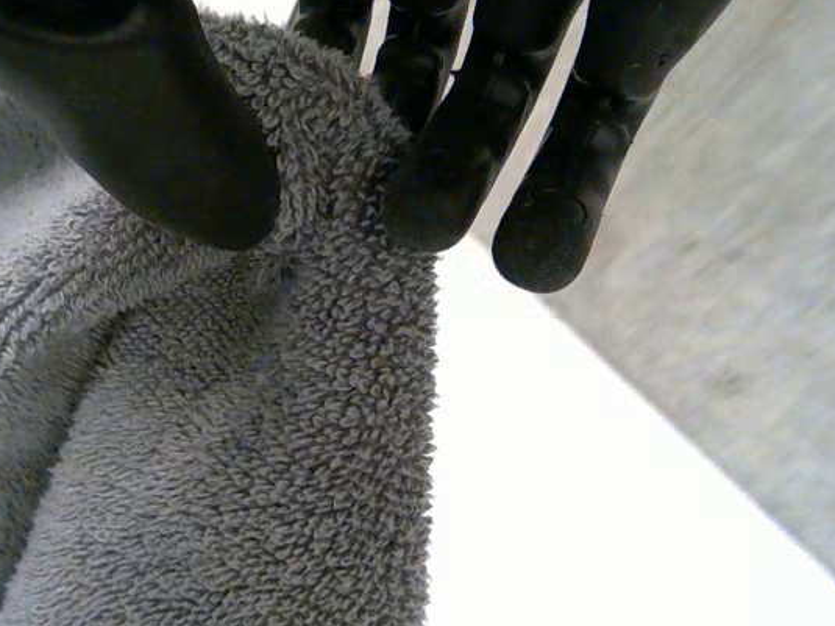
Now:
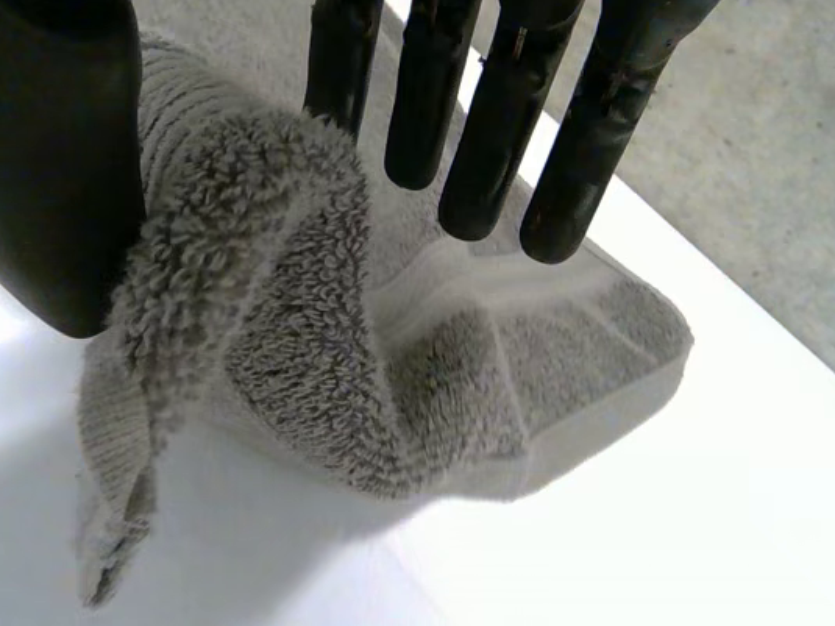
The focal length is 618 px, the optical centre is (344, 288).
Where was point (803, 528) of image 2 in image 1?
out of view
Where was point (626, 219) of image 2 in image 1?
[712, 518]
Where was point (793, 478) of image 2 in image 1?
out of view
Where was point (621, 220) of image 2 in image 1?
[707, 522]
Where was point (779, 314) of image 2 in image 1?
out of view
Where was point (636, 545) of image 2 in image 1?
out of view
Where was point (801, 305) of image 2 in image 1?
out of view
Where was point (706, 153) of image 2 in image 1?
[800, 449]
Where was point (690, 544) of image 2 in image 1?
out of view
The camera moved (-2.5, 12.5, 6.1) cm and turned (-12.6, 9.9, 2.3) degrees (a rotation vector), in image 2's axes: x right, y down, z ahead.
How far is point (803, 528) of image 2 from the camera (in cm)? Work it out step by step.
In image 1: out of view, so can't triangulate
Depth by eye ~ 33.1 cm
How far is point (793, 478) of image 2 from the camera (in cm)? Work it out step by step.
In image 1: out of view, so can't triangulate
Depth by eye ~ 36.8 cm
